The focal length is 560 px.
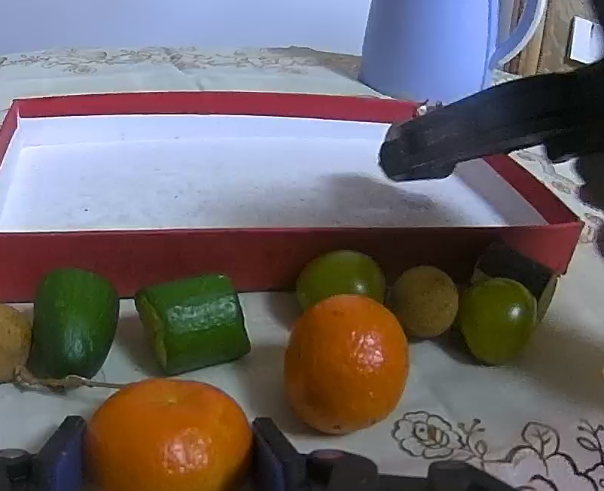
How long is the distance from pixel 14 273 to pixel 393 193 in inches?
9.44

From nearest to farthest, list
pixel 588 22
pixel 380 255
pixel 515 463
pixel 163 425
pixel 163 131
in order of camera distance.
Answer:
pixel 163 425 < pixel 515 463 < pixel 380 255 < pixel 163 131 < pixel 588 22

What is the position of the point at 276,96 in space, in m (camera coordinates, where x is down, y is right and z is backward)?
(-0.108, -0.015, -0.397)

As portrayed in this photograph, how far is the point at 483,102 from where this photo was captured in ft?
0.626

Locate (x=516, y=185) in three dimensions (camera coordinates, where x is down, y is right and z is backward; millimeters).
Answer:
(-41, 144, -354)

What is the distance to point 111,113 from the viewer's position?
35.9 centimetres

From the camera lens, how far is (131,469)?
0.116 metres

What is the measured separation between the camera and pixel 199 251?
21.7cm

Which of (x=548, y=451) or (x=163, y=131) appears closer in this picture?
(x=548, y=451)

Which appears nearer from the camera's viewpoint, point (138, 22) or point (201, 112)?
point (201, 112)

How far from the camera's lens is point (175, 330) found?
17.9cm

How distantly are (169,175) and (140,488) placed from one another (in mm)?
237

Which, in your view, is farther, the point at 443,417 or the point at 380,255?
the point at 380,255

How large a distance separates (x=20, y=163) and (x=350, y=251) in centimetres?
21.9

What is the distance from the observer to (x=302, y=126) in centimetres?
40.9

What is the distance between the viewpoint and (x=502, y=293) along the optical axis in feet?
0.727

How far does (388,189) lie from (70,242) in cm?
22.3

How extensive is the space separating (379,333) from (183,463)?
7.7 cm

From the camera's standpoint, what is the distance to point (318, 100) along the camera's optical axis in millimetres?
409

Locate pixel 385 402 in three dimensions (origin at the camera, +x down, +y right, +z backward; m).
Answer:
(0.047, 0.027, -0.167)

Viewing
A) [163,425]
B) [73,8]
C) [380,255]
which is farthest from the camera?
[73,8]

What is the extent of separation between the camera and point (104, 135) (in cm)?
36.0

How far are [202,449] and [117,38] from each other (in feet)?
4.060
